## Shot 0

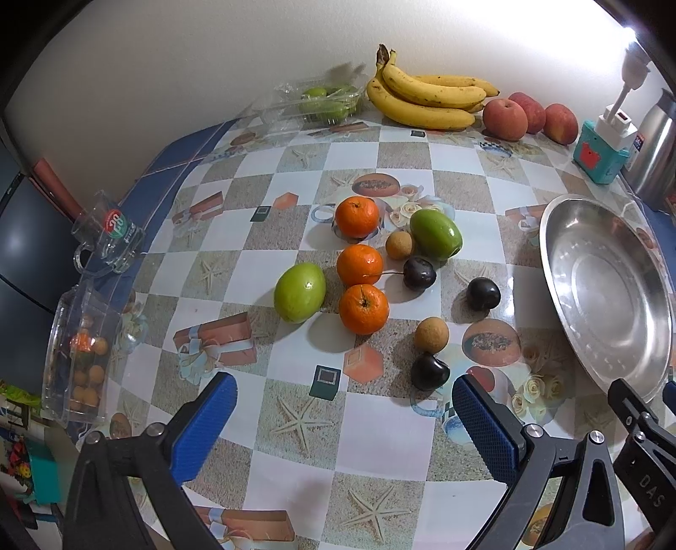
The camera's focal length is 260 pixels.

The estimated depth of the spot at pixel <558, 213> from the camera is 188 mm.
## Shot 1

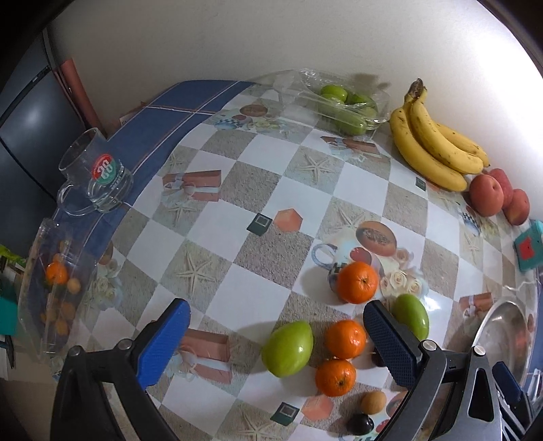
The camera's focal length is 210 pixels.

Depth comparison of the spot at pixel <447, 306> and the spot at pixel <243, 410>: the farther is the spot at pixel <447, 306>.
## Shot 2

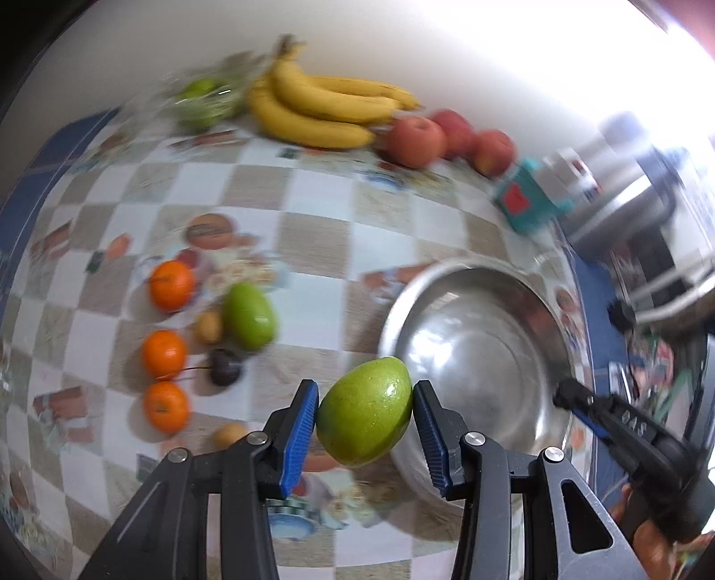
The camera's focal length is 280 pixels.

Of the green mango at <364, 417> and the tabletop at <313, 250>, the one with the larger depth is the tabletop.
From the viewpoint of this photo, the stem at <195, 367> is 160 mm away.
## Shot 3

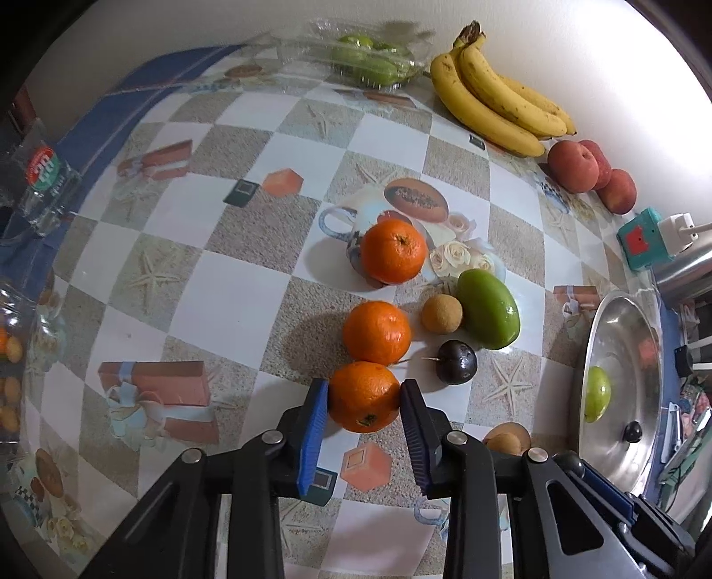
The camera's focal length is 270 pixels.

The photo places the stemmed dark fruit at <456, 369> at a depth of 148 mm.
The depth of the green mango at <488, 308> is 149 mm.
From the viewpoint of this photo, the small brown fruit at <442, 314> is 153 mm away.
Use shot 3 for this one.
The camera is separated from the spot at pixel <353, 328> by 136 mm.
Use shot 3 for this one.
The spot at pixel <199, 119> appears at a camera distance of 180 mm.
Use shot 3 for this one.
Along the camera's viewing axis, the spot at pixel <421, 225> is 190 mm out.
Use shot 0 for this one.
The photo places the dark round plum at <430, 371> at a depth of 158 mm.
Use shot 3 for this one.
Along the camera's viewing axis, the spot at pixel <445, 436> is 78 mm out.
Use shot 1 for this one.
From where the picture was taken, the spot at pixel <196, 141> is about 279 mm away.
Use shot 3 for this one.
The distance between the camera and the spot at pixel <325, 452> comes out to 140 mm.
